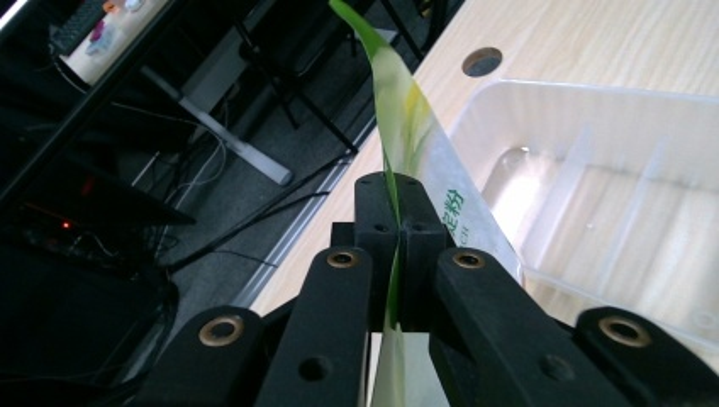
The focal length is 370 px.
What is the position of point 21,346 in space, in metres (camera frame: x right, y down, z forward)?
(-1.118, 0.473, 1.210)

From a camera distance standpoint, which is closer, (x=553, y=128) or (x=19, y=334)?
(x=553, y=128)

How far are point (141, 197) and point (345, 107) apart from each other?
0.86m

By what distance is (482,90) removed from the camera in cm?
33.2

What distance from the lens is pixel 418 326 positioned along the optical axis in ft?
0.29

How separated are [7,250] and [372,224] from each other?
1516 mm

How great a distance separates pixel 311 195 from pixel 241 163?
50.6 cm

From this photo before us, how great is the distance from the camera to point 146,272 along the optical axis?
1.56 metres

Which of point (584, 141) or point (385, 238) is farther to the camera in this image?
point (584, 141)

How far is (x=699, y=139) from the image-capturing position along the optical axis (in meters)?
0.27

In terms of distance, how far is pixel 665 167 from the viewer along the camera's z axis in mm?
301

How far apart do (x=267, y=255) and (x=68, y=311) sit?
704mm

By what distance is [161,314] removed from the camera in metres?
1.51

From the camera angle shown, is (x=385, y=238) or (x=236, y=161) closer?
(x=385, y=238)

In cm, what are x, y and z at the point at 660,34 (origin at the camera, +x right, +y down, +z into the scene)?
(30.5, -17.2, 37.1)

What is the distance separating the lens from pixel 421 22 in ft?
5.19

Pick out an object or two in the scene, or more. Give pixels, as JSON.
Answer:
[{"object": "clear divided bin", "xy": [611, 195]}]

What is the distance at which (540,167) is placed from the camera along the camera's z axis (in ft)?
1.20
